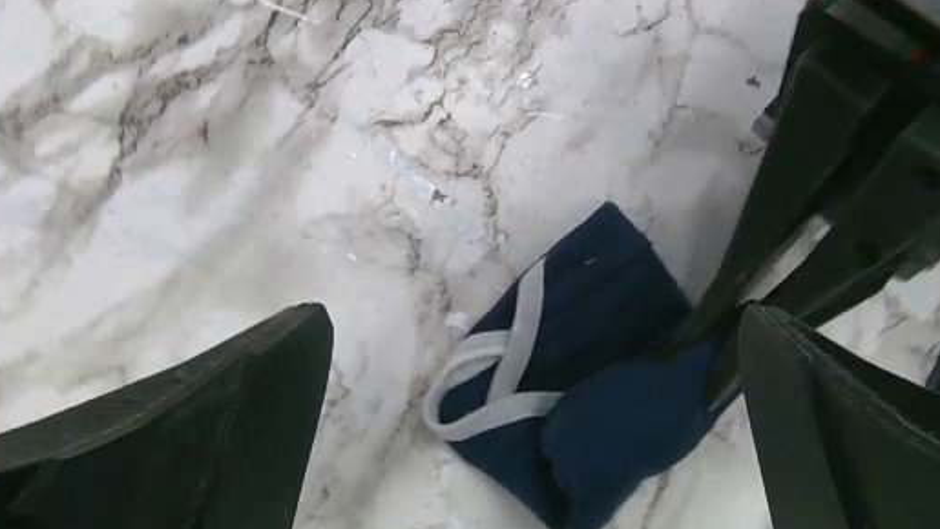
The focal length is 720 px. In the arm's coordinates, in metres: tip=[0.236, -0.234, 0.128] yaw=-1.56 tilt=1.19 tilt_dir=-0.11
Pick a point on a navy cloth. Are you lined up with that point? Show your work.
Navy cloth: at (630, 416)
Going straight down, the gripper lands at: (458, 376)
Error right in the picture ≈ 0.051 m
Error up in the picture ≈ -0.016 m
Picture right, in the arm's axes = (cos(yaw), sin(yaw)) = (cos(-1.56), sin(-1.56)) = (0.011, -1.000)
Picture up, in the arm's axes = (-sin(yaw), cos(yaw)) = (1.000, 0.011)
Move = error right * picture right + error up * picture up = 0.051 * (0.011, -1.000) + (-0.016) * (1.000, 0.011) = (-0.015, -0.051) m
Goal = tip + move = (0.236, -0.234) + (-0.015, -0.051) = (0.221, -0.285) m
Length of the move = sqrt((-0.015)^2 + (-0.051)^2) = 0.053 m
Lined up (within 0.02 m)? 0.053 >= 0.02, so no
